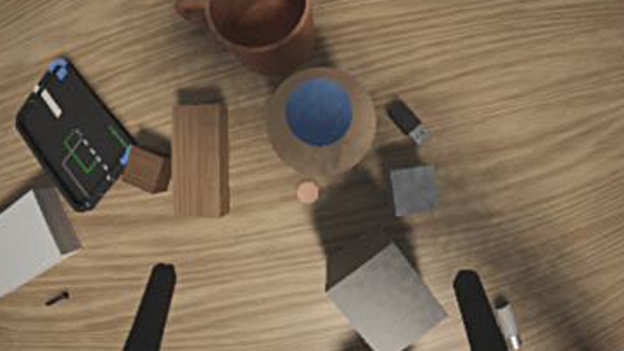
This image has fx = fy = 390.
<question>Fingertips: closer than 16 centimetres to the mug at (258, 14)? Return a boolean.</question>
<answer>False</answer>
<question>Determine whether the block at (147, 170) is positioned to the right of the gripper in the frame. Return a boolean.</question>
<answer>False</answer>
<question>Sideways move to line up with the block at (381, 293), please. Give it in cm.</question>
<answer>5.1 centimetres right.</answer>
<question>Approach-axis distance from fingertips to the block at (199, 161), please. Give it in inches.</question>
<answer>7.1 inches.</answer>
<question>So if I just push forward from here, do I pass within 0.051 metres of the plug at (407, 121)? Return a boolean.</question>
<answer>False</answer>
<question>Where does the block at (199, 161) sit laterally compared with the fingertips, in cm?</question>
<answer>8.0 centimetres left.</answer>
